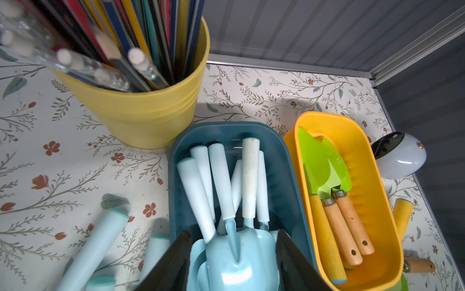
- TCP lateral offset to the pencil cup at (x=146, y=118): left 7 centimeters
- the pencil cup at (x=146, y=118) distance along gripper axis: 6 centimeters
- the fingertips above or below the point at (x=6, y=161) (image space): below
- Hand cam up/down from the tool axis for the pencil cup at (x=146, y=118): up
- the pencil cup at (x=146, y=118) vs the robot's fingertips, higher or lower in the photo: higher
